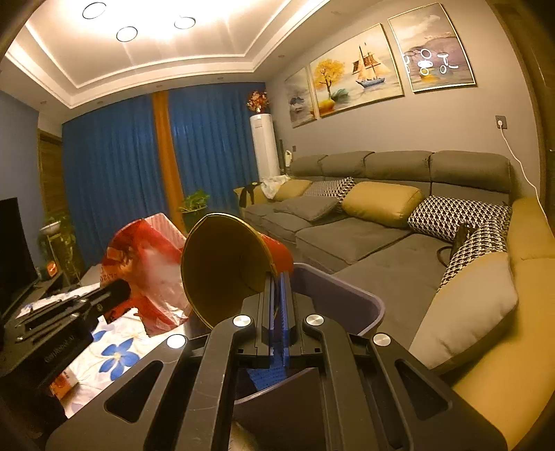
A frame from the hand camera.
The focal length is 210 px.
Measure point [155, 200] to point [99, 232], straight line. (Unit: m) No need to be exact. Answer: 1.1 meters
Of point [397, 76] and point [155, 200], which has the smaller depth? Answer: Point [397, 76]
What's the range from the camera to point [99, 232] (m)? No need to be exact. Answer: 2.5 meters
